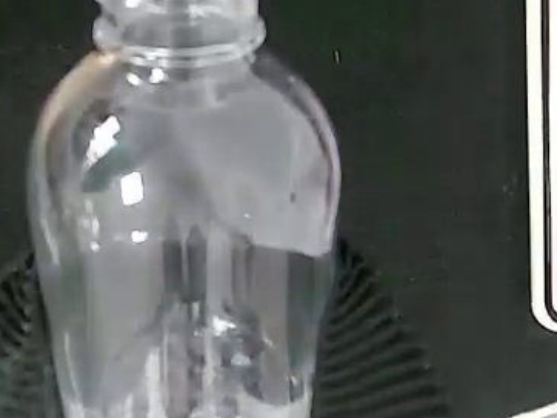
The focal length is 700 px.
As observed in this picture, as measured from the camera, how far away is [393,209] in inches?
9.07

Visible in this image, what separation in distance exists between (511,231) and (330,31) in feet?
0.308

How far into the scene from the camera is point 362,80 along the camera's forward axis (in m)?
0.212

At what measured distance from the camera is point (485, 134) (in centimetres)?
22.6

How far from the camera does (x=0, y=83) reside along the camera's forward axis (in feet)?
0.625

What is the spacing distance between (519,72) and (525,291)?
0.255 ft

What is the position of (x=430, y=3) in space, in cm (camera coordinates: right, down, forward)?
(4.5, -6.1, 20.7)

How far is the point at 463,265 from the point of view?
0.243m

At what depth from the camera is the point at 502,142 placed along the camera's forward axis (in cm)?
22.8

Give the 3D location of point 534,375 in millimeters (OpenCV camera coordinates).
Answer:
(92, 60, 268)

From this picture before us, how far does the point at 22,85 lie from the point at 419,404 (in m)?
0.147

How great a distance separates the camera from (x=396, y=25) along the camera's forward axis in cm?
20.7

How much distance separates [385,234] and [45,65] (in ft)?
0.393

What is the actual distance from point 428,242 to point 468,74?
0.186 feet

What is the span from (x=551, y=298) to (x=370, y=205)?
0.076 meters

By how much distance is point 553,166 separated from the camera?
0.233 metres

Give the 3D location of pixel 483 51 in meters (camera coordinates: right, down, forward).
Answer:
(0.062, -0.048, 0.216)

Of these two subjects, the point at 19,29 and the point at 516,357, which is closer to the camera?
the point at 19,29

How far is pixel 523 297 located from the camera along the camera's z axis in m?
0.253
